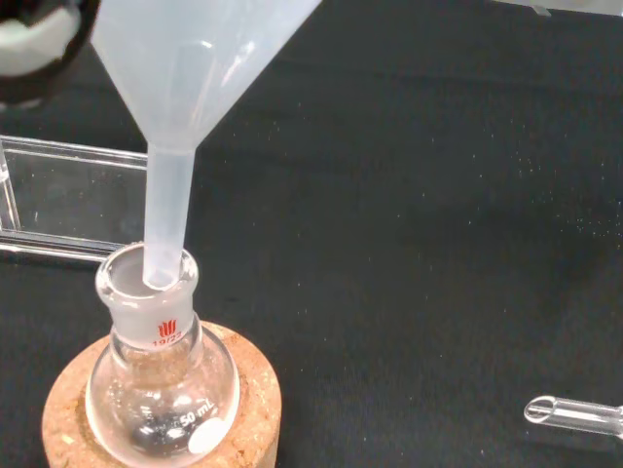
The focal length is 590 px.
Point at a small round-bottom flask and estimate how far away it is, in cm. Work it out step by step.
Location: (163, 387)
Endpoints: (102, 352), (234, 363)
Size in the image = √((234 − 102)² + (363 − 352)²) = 132 px
Real size ≈ 4.2 cm
Depth = focal length × real size ÷ size in the image = 590 × 4.2 ÷ 132 = 18.8 cm
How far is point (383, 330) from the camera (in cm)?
28.5
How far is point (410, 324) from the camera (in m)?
0.290
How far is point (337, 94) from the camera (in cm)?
50.8
